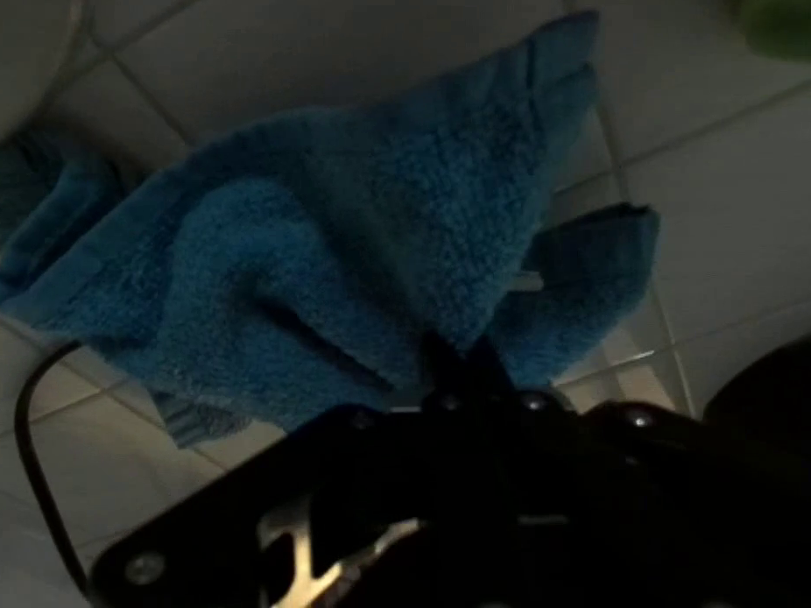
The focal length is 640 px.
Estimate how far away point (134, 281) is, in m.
0.177
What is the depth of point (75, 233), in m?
0.177
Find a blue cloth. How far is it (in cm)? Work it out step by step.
Position in the image: (286, 311)
Edge pixels: (11, 316), (548, 201)
Size in pixels = sqrt((548 - 11)**2 + (316 - 201)**2) = 549 px
Actual size ~ 14.0 cm
Depth = focal length * actual size / size in pixels = 640 * 14.0 / 549 = 16.3 cm
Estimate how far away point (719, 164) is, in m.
0.210
